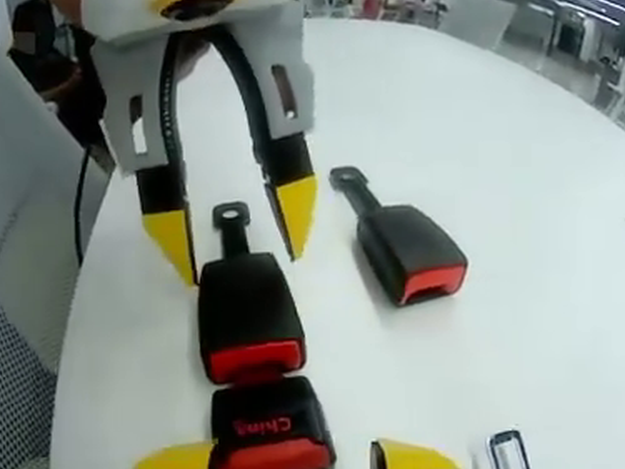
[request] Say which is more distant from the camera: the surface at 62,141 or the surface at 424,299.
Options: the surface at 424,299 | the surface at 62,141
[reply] the surface at 62,141
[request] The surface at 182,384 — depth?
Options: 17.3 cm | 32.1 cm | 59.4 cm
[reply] 17.3 cm
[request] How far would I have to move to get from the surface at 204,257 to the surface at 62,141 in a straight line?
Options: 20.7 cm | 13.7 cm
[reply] 20.7 cm
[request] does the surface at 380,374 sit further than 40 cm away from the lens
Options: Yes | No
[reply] No
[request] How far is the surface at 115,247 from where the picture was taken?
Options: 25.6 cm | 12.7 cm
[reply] 25.6 cm
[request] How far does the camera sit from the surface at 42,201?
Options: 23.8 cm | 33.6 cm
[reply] 23.8 cm
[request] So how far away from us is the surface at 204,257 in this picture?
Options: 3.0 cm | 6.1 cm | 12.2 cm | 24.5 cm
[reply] 24.5 cm
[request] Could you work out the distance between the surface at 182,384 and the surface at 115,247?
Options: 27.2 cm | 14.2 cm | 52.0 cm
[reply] 14.2 cm
